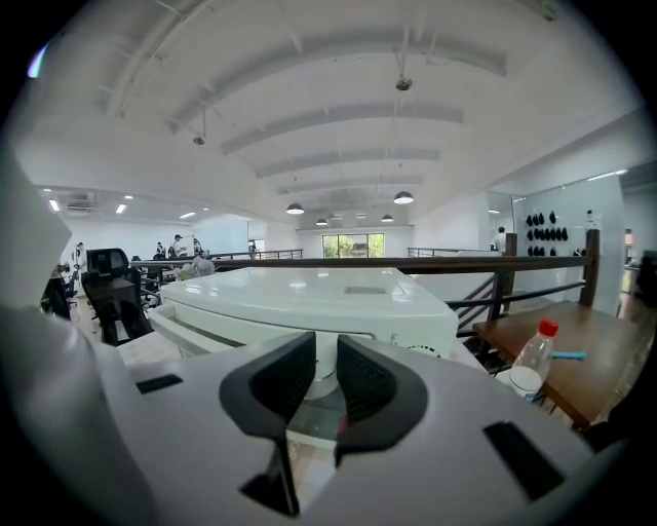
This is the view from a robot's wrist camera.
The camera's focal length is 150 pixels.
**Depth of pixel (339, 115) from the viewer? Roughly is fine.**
Depth: 2.4 metres.

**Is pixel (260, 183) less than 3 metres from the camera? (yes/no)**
No

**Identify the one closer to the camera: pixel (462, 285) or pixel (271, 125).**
Pixel (462, 285) sits closer.

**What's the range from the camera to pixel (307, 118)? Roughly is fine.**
Around 2.4 metres.

